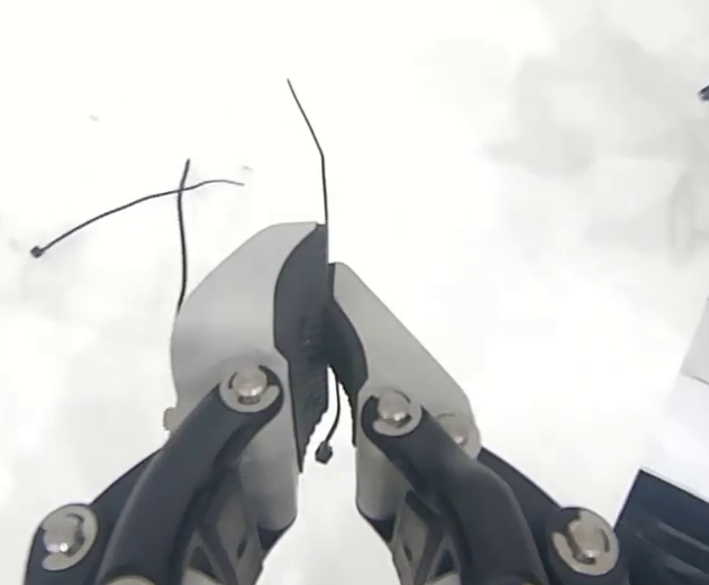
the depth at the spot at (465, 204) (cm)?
29.1 cm.
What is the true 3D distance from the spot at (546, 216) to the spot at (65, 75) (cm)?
25.8 cm.
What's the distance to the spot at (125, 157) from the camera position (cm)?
23.9 cm.
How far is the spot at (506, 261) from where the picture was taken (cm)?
29.9 cm.
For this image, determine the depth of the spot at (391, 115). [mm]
279 mm.
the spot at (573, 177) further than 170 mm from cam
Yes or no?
Yes.
